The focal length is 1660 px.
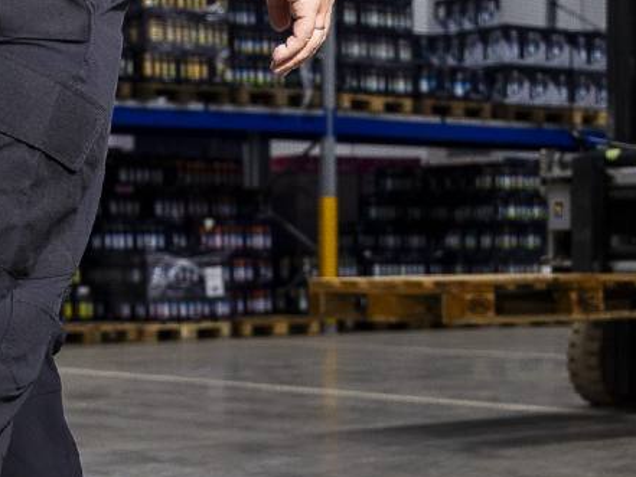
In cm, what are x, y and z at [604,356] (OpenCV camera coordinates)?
(124, 52, 735)

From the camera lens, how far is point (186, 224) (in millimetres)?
13598

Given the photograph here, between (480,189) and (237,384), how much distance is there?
7.68m

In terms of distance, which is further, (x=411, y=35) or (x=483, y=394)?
(x=411, y=35)

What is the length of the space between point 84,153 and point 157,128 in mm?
11568

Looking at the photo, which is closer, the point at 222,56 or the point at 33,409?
the point at 33,409

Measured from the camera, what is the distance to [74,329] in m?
12.7

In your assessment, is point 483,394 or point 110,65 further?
point 483,394

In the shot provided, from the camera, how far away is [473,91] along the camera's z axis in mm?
15315

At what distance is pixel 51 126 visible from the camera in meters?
1.76

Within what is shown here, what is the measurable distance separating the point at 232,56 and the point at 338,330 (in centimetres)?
269

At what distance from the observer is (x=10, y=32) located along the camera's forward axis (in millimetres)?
1735

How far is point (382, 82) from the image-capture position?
1475 cm

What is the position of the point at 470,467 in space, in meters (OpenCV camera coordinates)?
(0.50, 0.75, 5.46)

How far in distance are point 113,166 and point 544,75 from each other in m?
4.48

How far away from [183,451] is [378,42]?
30.3ft

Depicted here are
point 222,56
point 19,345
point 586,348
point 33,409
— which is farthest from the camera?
point 222,56

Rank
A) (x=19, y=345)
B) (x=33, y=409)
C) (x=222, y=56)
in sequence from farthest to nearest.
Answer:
(x=222, y=56) → (x=33, y=409) → (x=19, y=345)

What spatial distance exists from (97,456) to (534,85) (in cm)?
1043

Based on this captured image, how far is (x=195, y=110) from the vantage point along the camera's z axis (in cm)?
1334

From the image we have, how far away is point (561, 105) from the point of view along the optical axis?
15754 mm

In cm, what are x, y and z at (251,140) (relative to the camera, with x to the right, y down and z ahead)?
(-61, -90, 1534)

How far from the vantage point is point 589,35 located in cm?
1597
